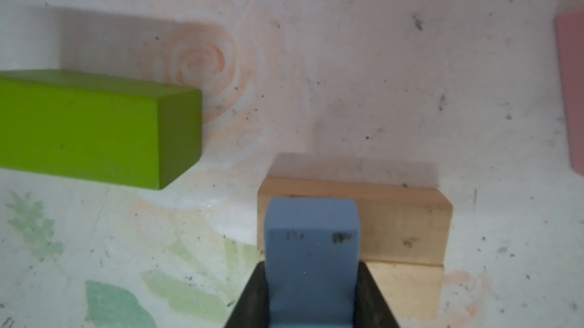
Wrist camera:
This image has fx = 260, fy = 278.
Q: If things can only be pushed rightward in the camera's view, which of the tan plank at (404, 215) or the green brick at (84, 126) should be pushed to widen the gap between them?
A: the tan plank
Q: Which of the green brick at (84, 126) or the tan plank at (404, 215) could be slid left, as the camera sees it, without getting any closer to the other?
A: the green brick
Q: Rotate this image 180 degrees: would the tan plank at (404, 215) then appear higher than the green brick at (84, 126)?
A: yes
